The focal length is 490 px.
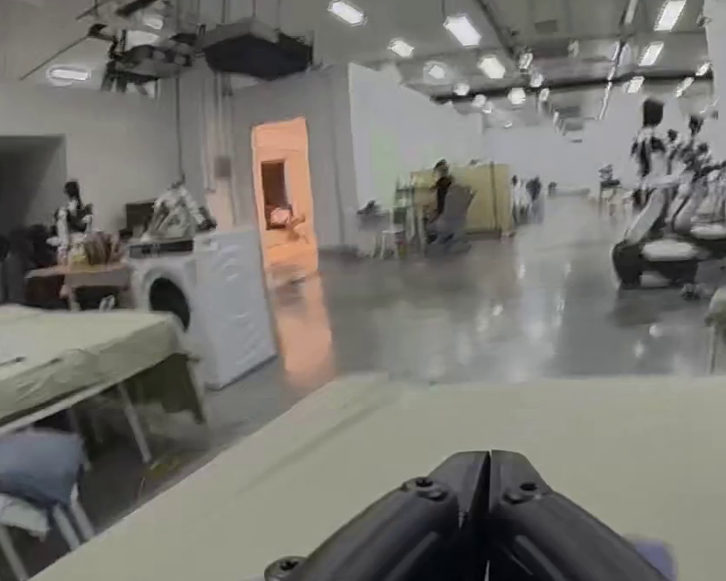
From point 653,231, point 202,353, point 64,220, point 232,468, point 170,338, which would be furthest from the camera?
point 64,220

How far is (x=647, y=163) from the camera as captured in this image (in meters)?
3.255

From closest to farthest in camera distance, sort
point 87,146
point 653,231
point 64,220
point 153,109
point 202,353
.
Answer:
1. point 202,353
2. point 653,231
3. point 64,220
4. point 87,146
5. point 153,109

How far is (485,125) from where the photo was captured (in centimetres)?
790.9

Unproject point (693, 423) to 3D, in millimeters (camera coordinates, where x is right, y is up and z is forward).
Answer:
(587, -261, 732)

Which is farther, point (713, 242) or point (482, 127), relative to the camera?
point (482, 127)

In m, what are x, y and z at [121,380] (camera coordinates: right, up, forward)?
(-0.941, -0.352, 1.764)

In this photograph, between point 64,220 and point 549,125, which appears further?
point 549,125

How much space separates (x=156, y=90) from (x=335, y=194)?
3.505 m

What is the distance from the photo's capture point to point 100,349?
5.090 feet

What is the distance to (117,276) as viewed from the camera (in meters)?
2.710

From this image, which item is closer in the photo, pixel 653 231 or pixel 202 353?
pixel 202 353

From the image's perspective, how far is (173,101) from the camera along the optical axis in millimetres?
7634

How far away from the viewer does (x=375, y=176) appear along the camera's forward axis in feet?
25.888

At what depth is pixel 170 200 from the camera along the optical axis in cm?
263.5

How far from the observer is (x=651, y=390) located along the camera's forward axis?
0.914 m

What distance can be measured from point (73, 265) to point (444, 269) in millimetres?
4170

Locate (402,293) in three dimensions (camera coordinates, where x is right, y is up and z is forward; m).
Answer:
(0.390, -0.035, 4.829)

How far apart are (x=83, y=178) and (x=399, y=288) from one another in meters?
4.767

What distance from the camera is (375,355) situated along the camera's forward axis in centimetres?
303.3

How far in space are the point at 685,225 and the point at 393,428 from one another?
4.753 m

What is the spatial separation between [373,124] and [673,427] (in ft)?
25.050

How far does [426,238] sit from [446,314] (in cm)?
369.9
